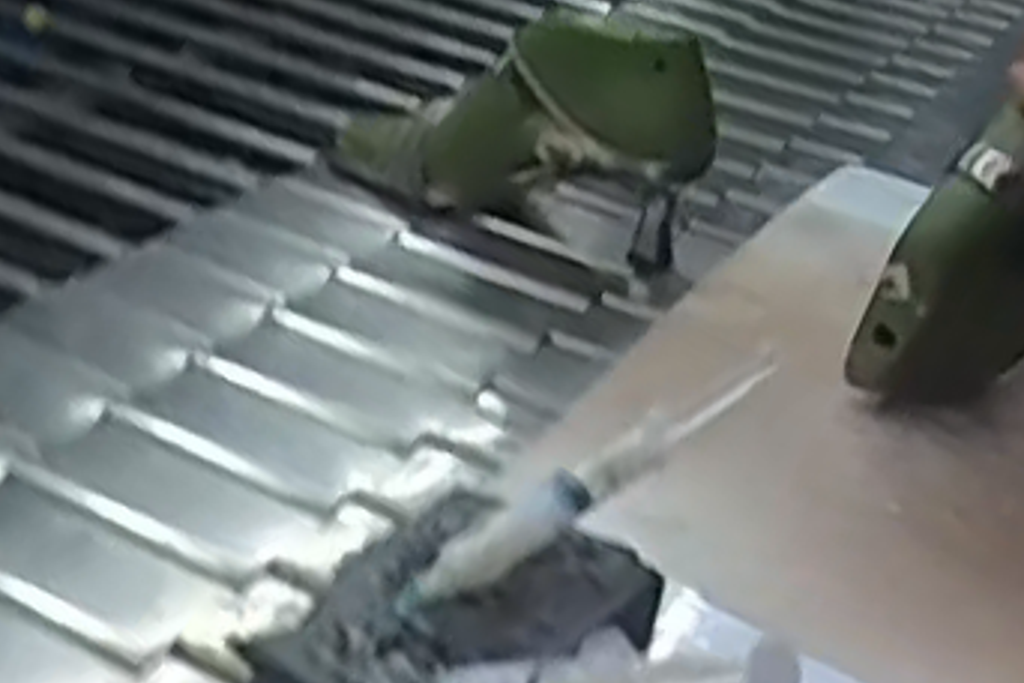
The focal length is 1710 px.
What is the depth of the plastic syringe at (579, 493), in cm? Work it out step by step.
Opposite edges: (400, 607), (774, 367)
Actual size: about 14.6 cm
Size in the image = sqrt((774 - 400)^2 + (607 - 367)^2) = 444 px
Depth = focal length * actual size / size in the image = 1710 * 14.6 / 444 = 56.2 cm
